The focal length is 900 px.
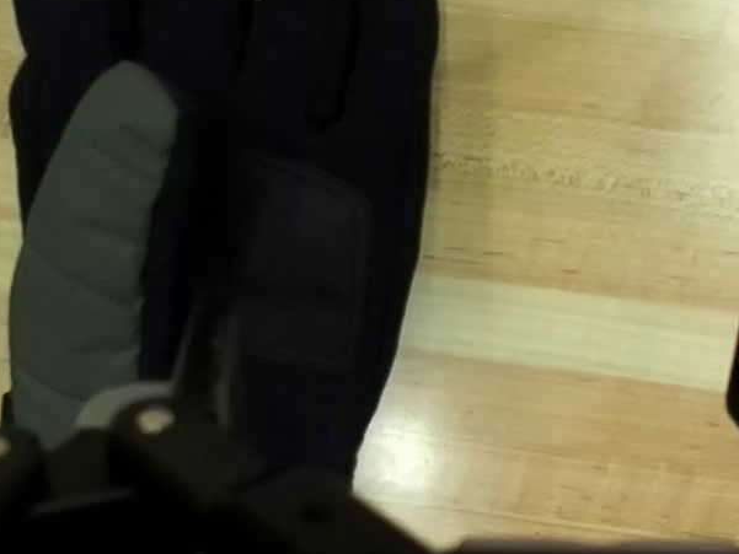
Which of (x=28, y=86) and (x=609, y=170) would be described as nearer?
(x=28, y=86)

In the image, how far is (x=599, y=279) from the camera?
0.285 meters

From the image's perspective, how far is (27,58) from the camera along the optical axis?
0.246 meters

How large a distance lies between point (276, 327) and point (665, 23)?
0.141m

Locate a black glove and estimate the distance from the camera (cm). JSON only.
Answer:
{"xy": [303, 261], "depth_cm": 24.8}

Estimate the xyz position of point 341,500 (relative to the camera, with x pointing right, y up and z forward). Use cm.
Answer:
(-0.3, -2.3, 9.3)

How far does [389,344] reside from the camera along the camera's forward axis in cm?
25.9

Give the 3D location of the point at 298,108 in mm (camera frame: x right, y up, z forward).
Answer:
(-19, 46, 241)

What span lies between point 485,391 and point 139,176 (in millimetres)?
140

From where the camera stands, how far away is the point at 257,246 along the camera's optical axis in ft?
0.818

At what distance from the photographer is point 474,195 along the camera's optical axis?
27.8 centimetres

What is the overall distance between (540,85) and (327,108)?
0.067m

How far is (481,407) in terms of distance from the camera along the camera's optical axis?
0.301 m

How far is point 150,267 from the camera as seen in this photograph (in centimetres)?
22.9

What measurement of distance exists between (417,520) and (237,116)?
155 millimetres

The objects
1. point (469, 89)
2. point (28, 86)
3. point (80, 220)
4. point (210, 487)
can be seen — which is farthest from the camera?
point (469, 89)

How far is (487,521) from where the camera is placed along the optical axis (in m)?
0.314

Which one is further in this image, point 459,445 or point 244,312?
point 459,445
